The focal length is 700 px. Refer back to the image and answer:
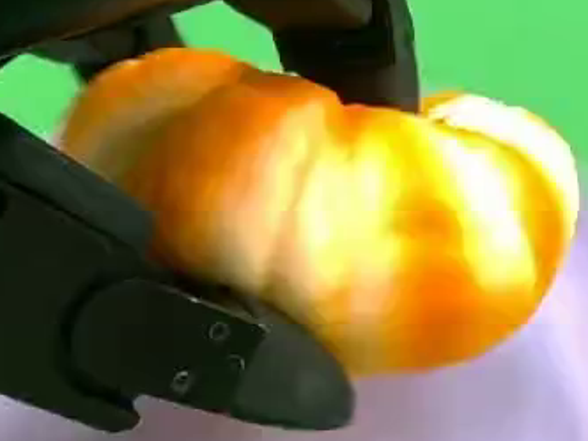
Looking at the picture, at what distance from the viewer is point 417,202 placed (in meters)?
0.112

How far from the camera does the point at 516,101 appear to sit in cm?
32.2

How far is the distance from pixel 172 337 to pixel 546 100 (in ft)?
0.914

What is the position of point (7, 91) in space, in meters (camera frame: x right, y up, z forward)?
(-0.128, 0.058, 0.308)

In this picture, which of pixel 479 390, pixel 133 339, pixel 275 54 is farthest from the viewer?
pixel 275 54

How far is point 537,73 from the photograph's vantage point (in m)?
0.347

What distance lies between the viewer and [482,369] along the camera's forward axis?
0.634ft

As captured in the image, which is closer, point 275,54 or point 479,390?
point 479,390

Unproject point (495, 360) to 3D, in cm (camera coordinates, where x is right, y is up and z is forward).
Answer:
(5.5, -3.8, 19.5)

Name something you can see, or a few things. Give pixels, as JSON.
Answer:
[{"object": "orange-and-white pumpkin-shaped bread", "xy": [376, 209]}]

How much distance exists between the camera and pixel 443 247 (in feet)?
0.371

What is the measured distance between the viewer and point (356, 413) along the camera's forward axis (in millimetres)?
182

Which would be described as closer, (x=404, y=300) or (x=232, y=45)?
(x=404, y=300)

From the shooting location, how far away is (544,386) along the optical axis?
7.42 inches

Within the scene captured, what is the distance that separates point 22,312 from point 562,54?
0.348 meters

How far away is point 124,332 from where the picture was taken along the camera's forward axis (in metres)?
0.090

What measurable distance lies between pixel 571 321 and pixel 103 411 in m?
0.152
